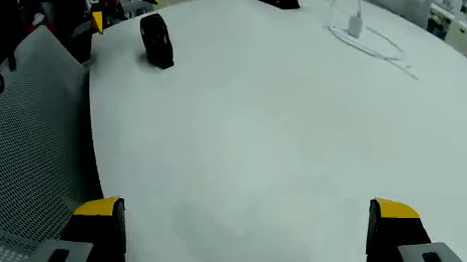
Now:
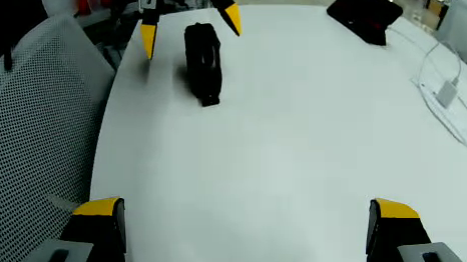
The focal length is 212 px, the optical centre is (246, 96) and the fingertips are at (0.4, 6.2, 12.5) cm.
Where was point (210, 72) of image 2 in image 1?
[164, 46]
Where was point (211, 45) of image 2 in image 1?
[161, 25]
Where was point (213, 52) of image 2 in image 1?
[164, 29]
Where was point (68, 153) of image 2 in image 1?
[64, 141]
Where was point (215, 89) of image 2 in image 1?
[169, 56]
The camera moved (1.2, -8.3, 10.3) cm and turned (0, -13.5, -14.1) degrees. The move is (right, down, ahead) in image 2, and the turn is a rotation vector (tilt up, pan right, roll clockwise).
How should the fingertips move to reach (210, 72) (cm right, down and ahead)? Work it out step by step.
Match in image 1: (164, 46)
Lens distortion: too large to triangulate
Estimated depth ≈ 27.7 cm
Right of the camera = (x - centre x) × depth / focal length = (210 - 246) × 27.7 / 212 = -4.7 cm
Down from the camera = (y - centre y) × depth / focal length = (72 - 96) × 27.7 / 212 = -3.1 cm
From the fingertips = (right, down, depth) - fingertips = (-4.7, -3.1, 27.7) - (0.4, 6.2, 12.5) = (-5.1, -9.3, 15.2) cm
Would the fingertips close on that exact spot? no
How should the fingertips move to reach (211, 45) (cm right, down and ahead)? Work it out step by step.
Match in image 1: (161, 25)
Lens distortion: too large to triangulate
Estimated depth ≈ 28.6 cm
Right of the camera ≈ -4.8 cm
Down from the camera ≈ -7.1 cm
From the fingertips = (right, down, depth) - fingertips = (-4.8, -7.1, 28.6) - (0.4, 6.2, 12.5) = (-5.2, -13.3, 16.1) cm
Would the fingertips close on that exact spot? no
